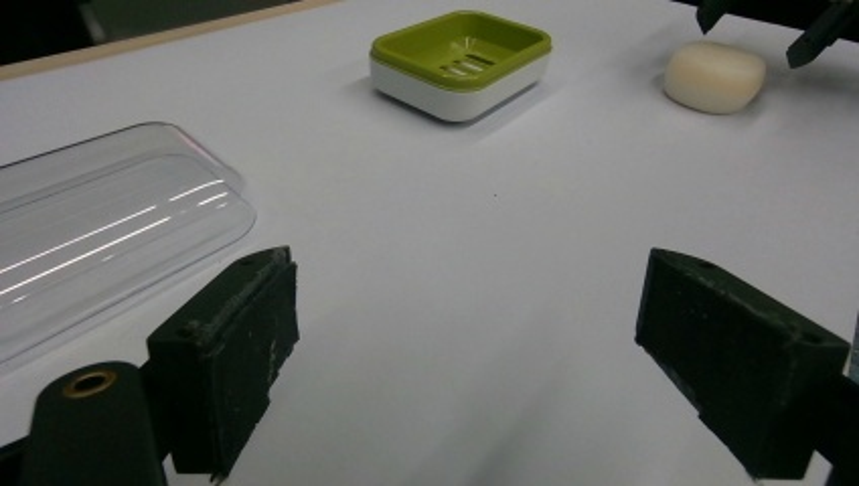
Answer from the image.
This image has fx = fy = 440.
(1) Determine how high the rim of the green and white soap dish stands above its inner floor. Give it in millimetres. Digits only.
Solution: 27
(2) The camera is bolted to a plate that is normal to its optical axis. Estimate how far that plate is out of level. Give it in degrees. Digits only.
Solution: 45
